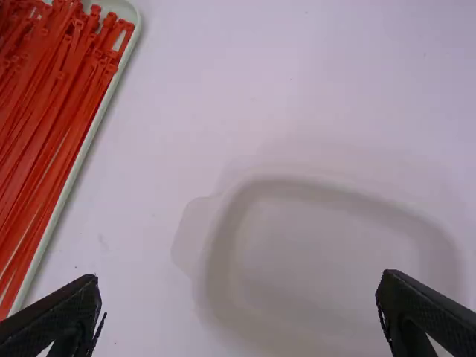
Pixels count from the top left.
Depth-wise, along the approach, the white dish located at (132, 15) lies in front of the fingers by 300 mm.
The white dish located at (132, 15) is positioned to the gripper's left.
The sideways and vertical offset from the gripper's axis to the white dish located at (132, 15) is 121 mm left and 99 mm up.
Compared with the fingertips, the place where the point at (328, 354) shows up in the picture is lower.
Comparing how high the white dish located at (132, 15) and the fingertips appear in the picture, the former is higher.
